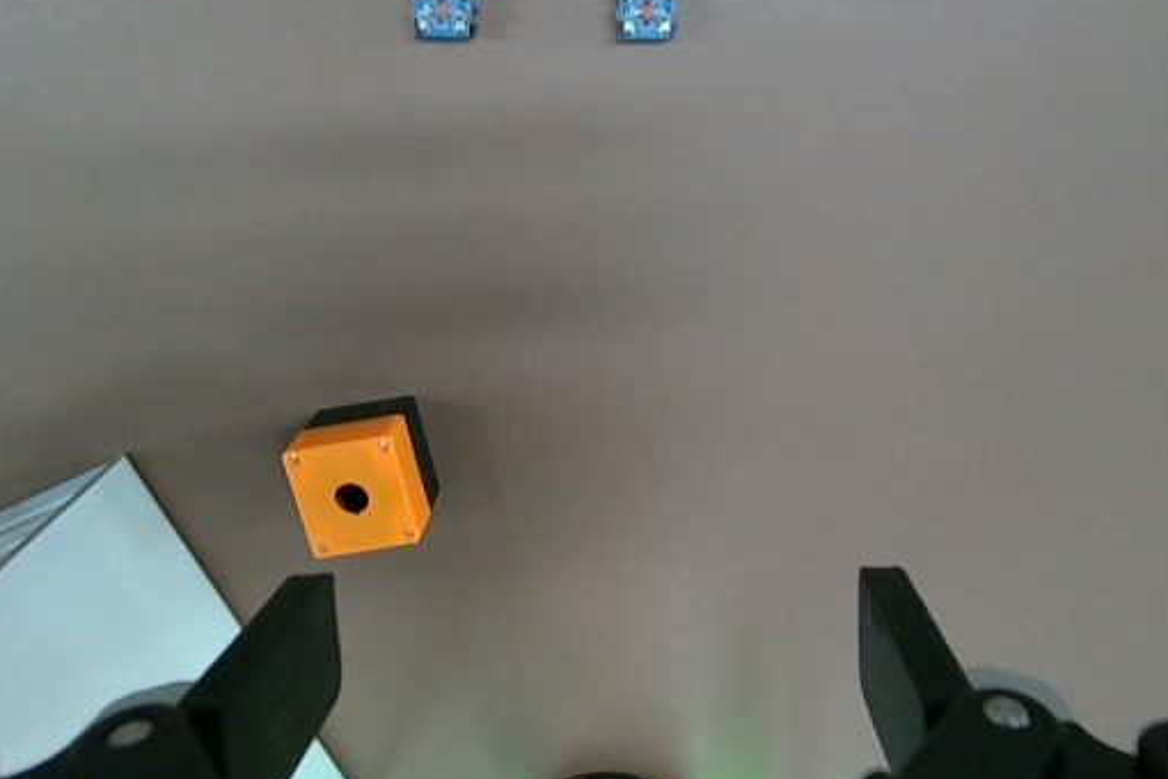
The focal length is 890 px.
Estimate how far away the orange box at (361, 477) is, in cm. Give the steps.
Actual size ≈ 9.8 cm
Edge pixels: (347, 406), (375, 547)
Size in pixels = √((375 - 347)² + (547 - 406)²) = 144 px
Depth = focal length · actual size / size in pixels = 890 · 9.8 / 144 = 60.6 cm
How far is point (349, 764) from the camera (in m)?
0.703
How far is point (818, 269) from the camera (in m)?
0.594
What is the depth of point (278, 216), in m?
0.579
